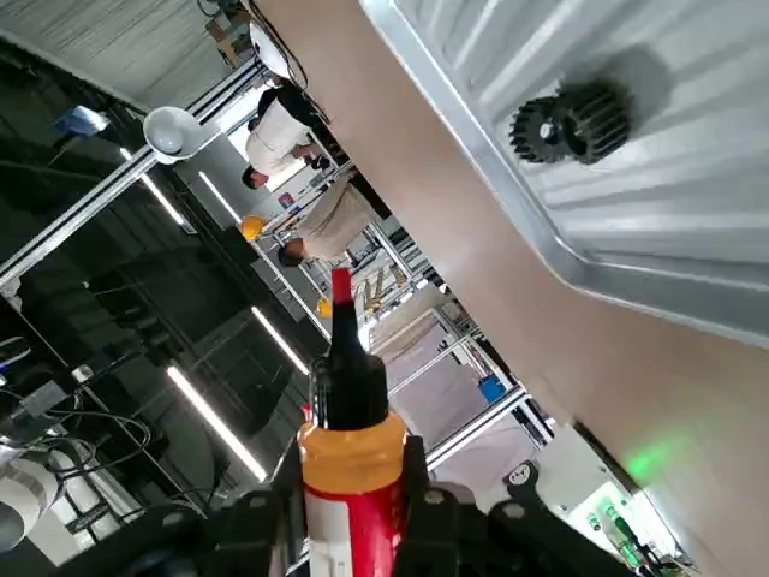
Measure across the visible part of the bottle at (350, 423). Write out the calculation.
Real span: about 2.8 cm
Opposite edges: (305, 423), (403, 423)
Span in the image = 403 - 305 = 98 px
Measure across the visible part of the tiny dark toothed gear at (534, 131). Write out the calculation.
Real span: about 2.0 cm
Opposite edges: (530, 102), (540, 162)
Span in the image = sqrt((540 - 530)^2 + (162 - 102)^2) = 61 px
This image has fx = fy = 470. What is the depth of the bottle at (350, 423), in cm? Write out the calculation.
Distance = focal length * real span / span in the image = 470 * 2.8 / 98 = 13.4 cm
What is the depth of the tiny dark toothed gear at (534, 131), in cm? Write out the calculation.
Distance = focal length * real span / span in the image = 470 * 2.0 / 61 = 15.4 cm
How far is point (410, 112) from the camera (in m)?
0.365
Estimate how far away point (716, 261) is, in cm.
13.8
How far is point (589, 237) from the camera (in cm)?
21.0
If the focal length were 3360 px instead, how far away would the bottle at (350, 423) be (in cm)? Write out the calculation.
Distance = focal length * real span / span in the image = 3360 * 2.8 / 98 = 96.0 cm
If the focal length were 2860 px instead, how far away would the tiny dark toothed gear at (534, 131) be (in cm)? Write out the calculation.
Distance = focal length * real span / span in the image = 2860 * 2.0 / 61 = 93.8 cm
